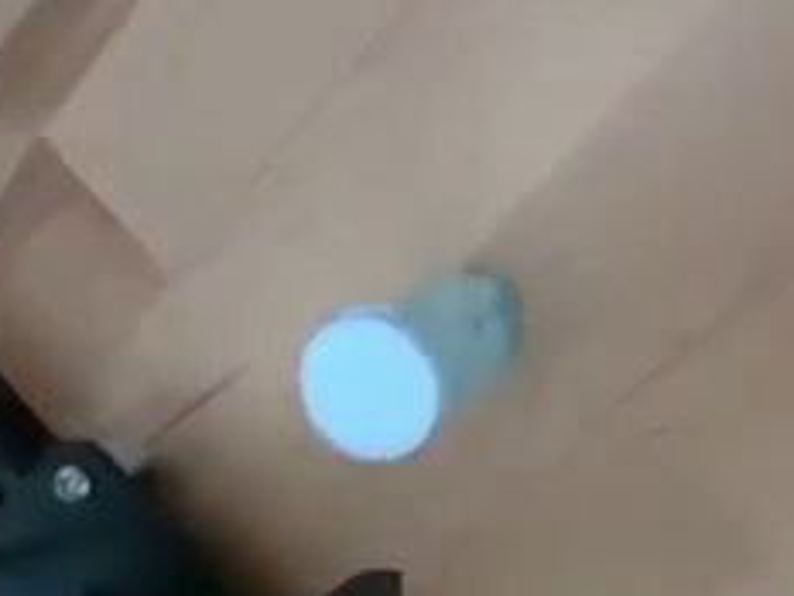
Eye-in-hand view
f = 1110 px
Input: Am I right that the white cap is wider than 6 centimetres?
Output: no
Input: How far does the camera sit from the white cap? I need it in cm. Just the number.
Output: 19.2
